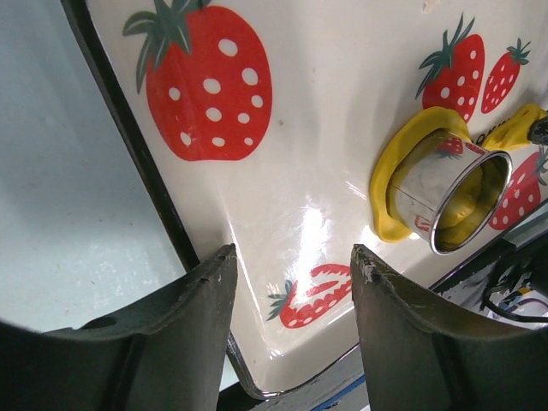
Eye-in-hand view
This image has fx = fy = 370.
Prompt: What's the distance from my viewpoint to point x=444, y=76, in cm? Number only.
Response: 17.6

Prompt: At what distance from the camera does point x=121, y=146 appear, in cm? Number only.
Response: 11.6

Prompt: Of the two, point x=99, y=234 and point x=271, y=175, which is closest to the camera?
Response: point x=99, y=234

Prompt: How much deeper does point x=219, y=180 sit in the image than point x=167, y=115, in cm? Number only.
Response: 2.2

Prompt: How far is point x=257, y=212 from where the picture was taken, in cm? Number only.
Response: 15.5

